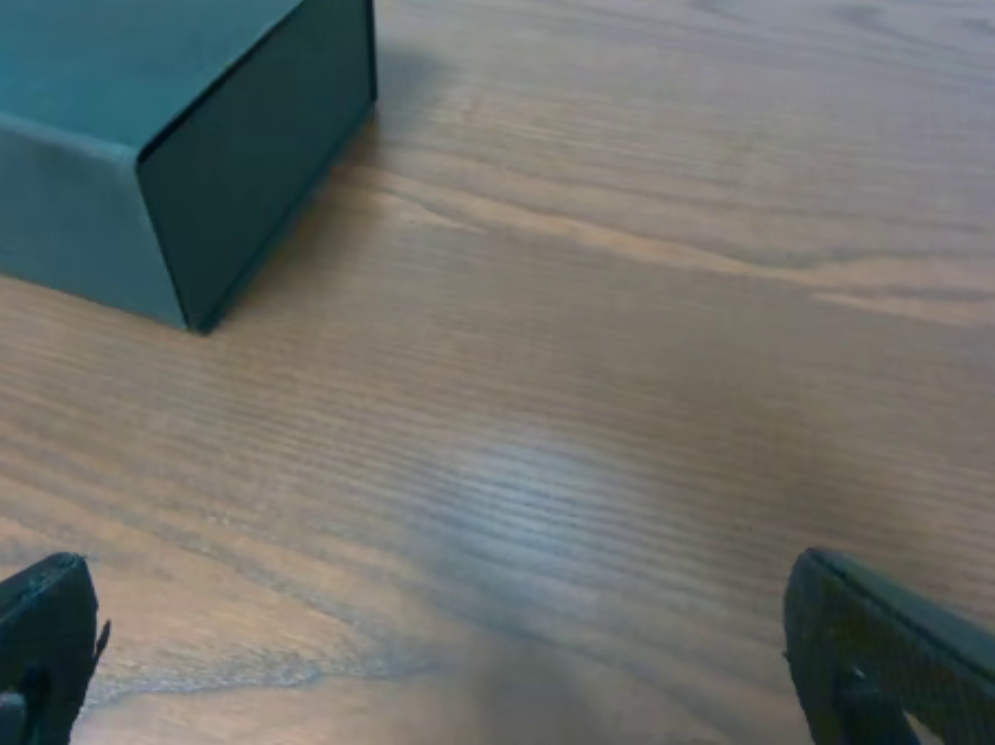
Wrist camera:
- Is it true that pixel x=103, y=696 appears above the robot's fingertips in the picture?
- No
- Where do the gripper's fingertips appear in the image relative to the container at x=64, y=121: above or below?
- Below
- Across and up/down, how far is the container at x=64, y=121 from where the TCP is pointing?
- Left 11.3 cm; up 4.4 cm
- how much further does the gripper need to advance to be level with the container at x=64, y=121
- Approximately 15.4 cm
